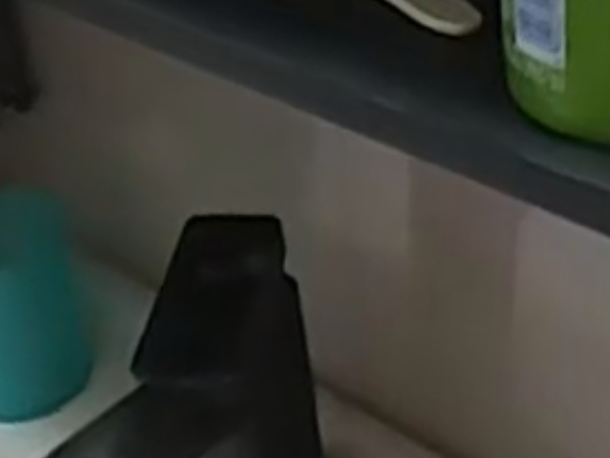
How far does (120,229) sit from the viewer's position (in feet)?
2.583

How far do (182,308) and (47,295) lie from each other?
21.9 cm

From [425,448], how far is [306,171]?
170 millimetres

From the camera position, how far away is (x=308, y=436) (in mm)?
621

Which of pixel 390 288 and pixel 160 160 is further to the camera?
pixel 160 160

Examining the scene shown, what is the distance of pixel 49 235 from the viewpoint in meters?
0.726

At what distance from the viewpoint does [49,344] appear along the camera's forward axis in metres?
0.732

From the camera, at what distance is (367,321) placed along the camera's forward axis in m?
0.691

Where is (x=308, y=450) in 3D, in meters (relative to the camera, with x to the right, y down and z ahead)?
(0.002, 0.102, 0.625)

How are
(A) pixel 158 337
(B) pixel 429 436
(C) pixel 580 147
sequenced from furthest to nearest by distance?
(B) pixel 429 436
(A) pixel 158 337
(C) pixel 580 147

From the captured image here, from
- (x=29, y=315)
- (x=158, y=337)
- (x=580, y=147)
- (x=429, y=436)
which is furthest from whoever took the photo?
(x=29, y=315)

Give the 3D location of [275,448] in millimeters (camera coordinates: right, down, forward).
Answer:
(-13, 99, 611)

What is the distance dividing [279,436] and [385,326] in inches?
3.92

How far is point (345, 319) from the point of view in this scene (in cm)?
70.0

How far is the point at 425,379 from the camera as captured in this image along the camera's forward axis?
0.657 metres

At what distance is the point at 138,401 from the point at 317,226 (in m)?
0.183

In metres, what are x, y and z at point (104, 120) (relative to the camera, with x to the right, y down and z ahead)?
(-0.115, -0.062, 0.783)

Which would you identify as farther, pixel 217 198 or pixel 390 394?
pixel 217 198

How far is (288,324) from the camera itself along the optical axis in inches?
22.99

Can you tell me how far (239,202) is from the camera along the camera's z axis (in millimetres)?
758

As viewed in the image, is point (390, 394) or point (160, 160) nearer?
point (390, 394)

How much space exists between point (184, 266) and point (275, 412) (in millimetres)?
98

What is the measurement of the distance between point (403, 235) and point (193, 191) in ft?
0.459
